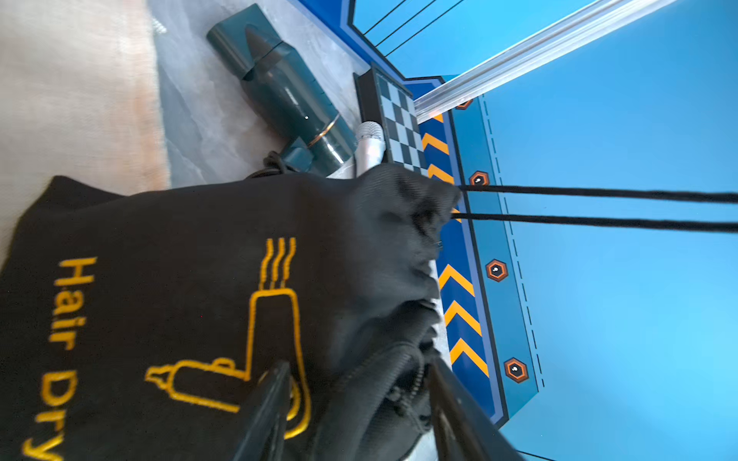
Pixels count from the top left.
Input: Imagine wiping the image blank with a sideways stroke beginning at the left border. Does the black drawstring bag at pixel x=162, y=292 vanish ahead of the centre point?
Output: yes
Input: If x were measured rightward from the left edge, which of the black drawstring bag at pixel x=162, y=292 and the image centre would have the higher x, the centre or the object?
Output: the centre
